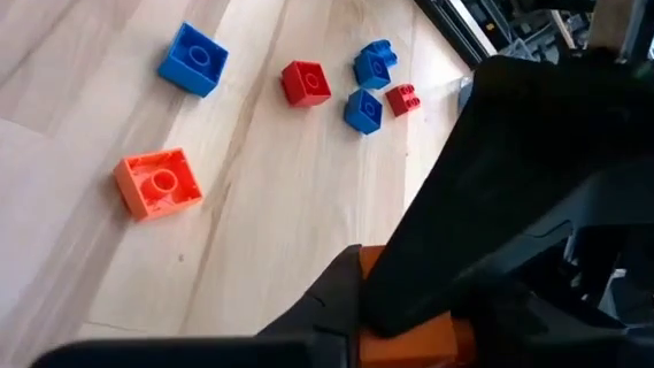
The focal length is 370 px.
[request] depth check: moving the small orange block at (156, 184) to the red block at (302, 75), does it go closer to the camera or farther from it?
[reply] farther
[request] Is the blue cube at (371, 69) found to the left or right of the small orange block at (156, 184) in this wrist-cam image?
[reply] right
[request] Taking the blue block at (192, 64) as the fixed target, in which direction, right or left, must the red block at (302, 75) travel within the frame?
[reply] left
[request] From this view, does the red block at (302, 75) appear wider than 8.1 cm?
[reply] no
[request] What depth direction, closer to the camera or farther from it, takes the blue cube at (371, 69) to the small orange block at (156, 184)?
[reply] closer
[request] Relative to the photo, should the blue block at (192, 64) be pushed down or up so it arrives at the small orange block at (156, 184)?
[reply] down
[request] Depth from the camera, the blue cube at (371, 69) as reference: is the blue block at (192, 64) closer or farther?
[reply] closer
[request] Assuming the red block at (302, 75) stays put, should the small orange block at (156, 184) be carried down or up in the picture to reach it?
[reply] up
